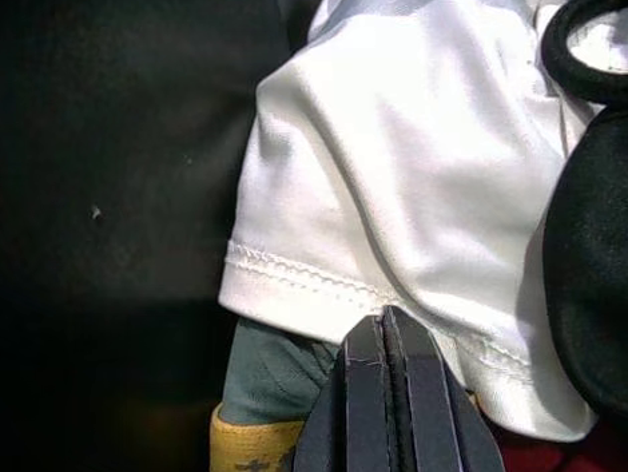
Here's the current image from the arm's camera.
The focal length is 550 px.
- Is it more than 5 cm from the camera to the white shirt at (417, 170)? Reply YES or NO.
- YES
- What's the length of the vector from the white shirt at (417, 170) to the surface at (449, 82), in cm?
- 2 cm
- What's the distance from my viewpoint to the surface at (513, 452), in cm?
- 12 cm
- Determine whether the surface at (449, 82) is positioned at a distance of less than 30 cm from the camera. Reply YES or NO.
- YES
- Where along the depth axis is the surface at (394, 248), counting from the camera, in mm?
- 120 mm
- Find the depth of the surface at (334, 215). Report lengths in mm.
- 129 mm
